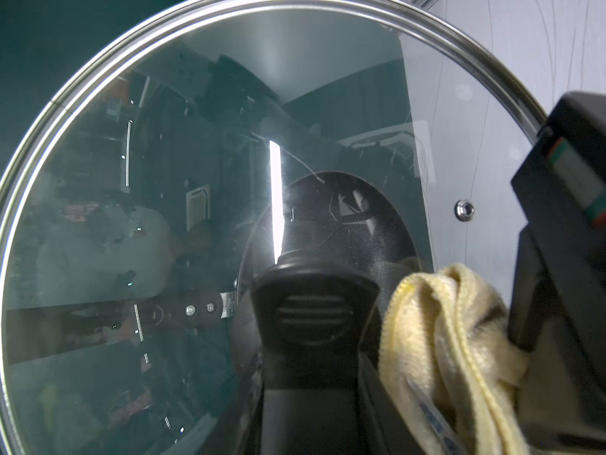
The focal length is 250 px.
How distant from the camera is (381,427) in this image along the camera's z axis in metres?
0.066

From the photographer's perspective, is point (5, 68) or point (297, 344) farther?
point (5, 68)

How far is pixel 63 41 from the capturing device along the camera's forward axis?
0.965 feet

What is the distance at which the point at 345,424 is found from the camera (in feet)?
0.245

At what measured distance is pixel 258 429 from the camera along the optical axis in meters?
0.075

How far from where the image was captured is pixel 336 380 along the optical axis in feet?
0.261

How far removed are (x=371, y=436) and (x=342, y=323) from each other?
0.028m

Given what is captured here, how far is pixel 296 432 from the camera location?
0.241 ft

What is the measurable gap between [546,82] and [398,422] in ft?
2.131

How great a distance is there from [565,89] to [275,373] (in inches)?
25.66

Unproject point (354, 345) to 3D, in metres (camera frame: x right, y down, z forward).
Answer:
(0.016, 0.034, 0.079)

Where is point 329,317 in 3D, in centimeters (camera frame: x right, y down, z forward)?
(0.8, 2.5, 7.7)

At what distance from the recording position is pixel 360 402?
3.13 inches

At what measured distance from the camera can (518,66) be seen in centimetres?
49.4

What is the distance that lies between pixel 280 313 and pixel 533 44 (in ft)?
2.259
